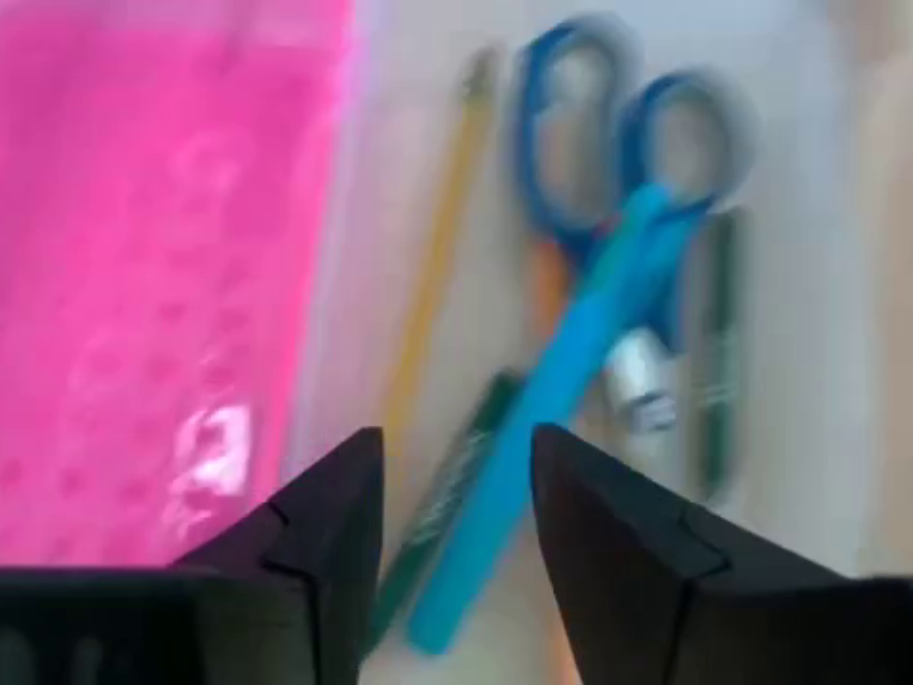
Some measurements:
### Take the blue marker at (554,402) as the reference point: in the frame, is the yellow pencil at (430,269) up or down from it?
up

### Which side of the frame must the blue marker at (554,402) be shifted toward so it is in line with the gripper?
left

